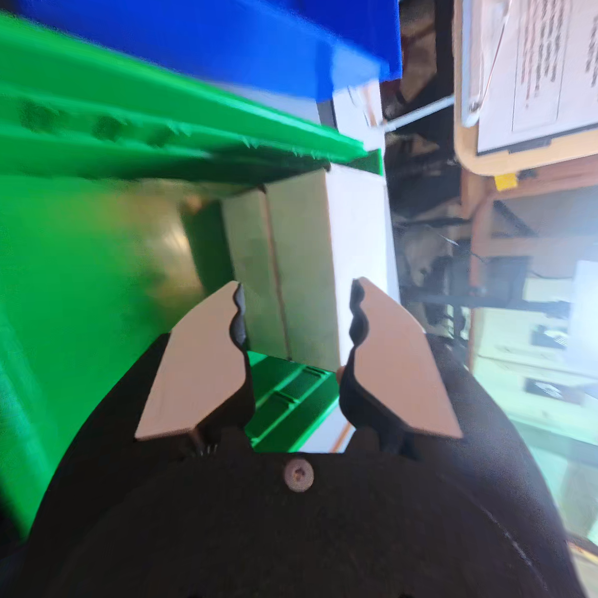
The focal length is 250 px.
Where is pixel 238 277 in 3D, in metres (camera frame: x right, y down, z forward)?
(-0.057, -0.021, 0.239)

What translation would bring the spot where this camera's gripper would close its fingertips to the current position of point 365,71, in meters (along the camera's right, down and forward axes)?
(0.066, -0.213, 0.100)

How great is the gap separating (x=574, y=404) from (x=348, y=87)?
6.396 metres

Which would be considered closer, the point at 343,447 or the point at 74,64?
the point at 74,64

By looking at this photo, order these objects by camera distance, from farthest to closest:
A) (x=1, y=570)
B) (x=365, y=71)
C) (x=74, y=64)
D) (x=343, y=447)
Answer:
(x=343, y=447) > (x=365, y=71) > (x=1, y=570) > (x=74, y=64)

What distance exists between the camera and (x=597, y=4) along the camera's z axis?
23.6 cm

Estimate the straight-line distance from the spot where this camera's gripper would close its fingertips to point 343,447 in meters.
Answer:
0.400

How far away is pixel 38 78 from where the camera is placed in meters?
0.082

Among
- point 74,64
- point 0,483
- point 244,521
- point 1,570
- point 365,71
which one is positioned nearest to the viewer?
point 244,521

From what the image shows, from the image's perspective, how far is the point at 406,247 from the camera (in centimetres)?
252.8

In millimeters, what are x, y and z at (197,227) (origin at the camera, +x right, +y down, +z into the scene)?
(-87, -61, 215)

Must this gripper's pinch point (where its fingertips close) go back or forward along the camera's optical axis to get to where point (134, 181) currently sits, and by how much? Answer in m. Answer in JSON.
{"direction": "forward", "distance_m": 0.034}

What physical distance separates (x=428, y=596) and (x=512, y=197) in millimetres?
2829

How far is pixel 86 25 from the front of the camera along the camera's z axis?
13.1cm

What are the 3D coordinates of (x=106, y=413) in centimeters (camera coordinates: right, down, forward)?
(-5.0, 2.9, 6.5)

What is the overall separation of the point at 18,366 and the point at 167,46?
0.702 ft

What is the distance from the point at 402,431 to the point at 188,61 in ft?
0.853

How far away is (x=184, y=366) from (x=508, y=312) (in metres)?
5.457

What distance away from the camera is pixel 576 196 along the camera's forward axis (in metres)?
2.319

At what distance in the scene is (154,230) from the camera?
190mm

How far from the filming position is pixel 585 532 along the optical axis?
3.684 meters

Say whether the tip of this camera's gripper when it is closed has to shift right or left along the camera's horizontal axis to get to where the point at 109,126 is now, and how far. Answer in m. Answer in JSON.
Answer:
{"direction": "left", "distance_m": 0.086}

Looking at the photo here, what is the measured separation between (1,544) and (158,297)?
0.495 feet

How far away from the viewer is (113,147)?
130 mm

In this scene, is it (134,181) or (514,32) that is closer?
(134,181)

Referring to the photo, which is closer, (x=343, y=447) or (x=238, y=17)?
(x=238, y=17)

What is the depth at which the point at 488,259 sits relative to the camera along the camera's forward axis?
2036mm
